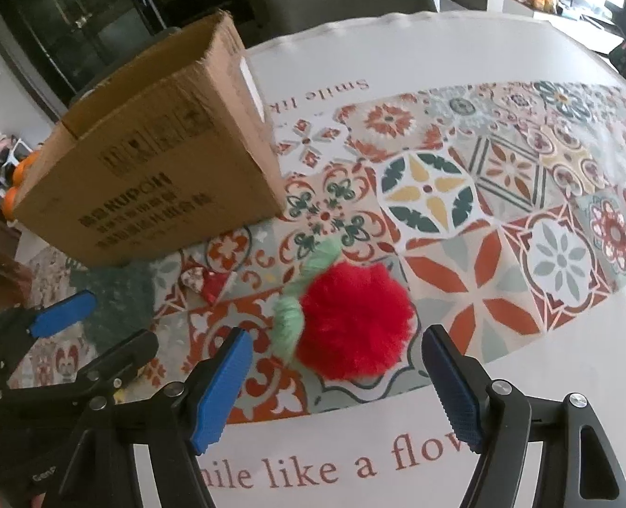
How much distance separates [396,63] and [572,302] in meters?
0.354

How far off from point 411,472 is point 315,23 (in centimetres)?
68.6

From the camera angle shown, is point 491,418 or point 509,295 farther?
point 509,295

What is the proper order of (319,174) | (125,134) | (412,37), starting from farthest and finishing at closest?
1. (412,37)
2. (319,174)
3. (125,134)

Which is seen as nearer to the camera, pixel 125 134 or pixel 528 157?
pixel 125 134

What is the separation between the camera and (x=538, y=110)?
9.32 inches

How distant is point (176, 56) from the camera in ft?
0.685

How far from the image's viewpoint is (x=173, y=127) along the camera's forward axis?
143 millimetres

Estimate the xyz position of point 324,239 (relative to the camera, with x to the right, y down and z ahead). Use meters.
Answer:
(0.009, -0.012, 0.230)

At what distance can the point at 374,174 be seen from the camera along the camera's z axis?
24.6 centimetres

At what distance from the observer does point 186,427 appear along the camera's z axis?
64 millimetres

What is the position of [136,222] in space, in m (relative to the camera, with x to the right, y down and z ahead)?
(-0.146, -0.026, 0.206)

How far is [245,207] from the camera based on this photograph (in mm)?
225

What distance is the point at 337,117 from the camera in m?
0.290

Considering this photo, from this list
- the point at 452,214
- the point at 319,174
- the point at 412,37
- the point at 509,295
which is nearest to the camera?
the point at 509,295

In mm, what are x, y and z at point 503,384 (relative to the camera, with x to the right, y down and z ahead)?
(58, 41, 68)

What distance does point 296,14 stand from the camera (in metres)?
0.430

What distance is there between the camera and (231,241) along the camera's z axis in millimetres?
252

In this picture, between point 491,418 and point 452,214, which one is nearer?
point 491,418

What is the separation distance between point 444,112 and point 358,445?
32.0 centimetres

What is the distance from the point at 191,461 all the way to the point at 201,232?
21.2 cm

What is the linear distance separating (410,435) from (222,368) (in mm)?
140
